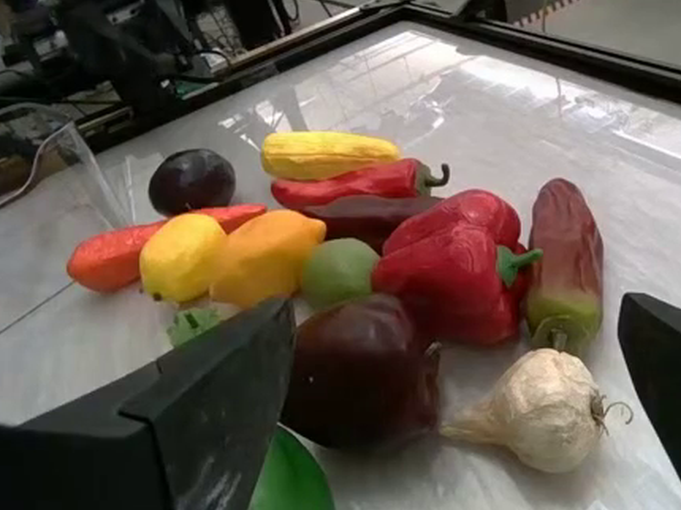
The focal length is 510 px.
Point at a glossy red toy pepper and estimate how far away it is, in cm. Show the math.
Position in the image: (475, 209)
Edges: (402, 222), (519, 219)
Apparent size = √((519 - 402)² + (222 - 219)²) = 117 px
Physical size ≈ 5.8 cm
Depth = focal length × physical size / apparent size = 510 × 5.8 / 117 = 25.3 cm
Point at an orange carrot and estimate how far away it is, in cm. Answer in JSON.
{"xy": [103, 266], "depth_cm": 36.3}
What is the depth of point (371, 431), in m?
0.20
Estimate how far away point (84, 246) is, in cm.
37.2
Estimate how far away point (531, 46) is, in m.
0.53
